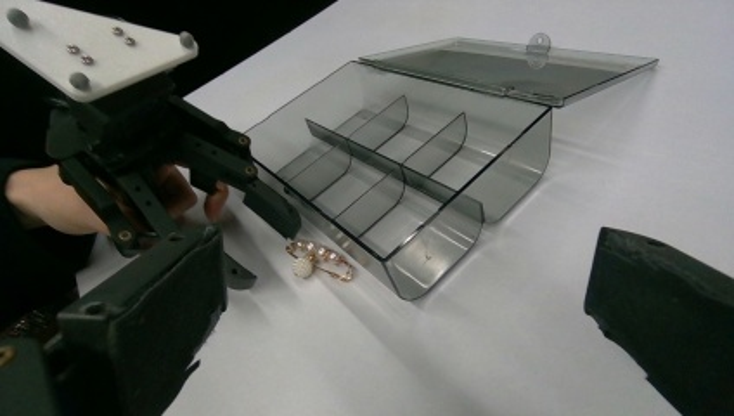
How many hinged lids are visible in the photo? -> One lid.
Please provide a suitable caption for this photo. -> A hand-held gripper reaches towards a small piece of jewellery beside an open, transparent compartment box.
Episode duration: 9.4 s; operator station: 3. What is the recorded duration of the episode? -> The recorded duration of the episode is 9.4 s.
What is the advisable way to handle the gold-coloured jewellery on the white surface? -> It should be gripped gently and lifted slowly so that its delicate parts are not bent or scratched.
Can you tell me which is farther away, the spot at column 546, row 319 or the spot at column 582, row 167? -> The spot at column 582, row 167.
